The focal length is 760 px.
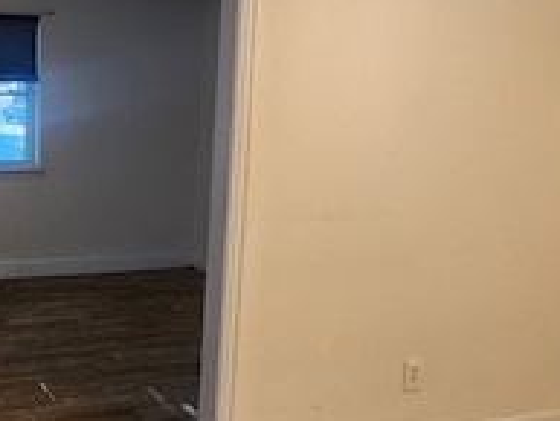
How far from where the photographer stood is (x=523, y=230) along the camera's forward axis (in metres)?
3.35

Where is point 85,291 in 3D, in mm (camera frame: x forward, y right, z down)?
(5214, -1364, 580)

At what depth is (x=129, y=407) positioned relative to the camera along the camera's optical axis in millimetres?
3378

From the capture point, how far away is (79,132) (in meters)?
5.56

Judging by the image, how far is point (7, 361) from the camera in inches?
147

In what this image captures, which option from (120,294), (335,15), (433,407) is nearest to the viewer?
(335,15)

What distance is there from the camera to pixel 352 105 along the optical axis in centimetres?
282

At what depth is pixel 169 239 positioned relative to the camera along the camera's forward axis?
6.11 m

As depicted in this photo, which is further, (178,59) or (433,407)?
(178,59)

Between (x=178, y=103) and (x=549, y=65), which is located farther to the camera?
(x=178, y=103)

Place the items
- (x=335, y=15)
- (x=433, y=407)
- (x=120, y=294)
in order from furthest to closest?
(x=120, y=294) → (x=433, y=407) → (x=335, y=15)

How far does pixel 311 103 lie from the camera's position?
8.95 ft

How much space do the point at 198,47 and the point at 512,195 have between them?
3.31m

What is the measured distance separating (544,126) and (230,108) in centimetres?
131

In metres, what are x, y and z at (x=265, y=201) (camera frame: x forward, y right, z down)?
(2.68, -0.07, -0.03)

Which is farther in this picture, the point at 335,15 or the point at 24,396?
the point at 24,396

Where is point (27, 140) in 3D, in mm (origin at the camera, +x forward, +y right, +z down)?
(5383, -1859, -522)

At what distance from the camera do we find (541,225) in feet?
11.1

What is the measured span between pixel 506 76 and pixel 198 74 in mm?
3268

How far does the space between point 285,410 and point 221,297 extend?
0.51 metres

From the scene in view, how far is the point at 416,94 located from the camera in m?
2.96

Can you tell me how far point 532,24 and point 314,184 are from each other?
103 cm

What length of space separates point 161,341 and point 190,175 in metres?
2.05
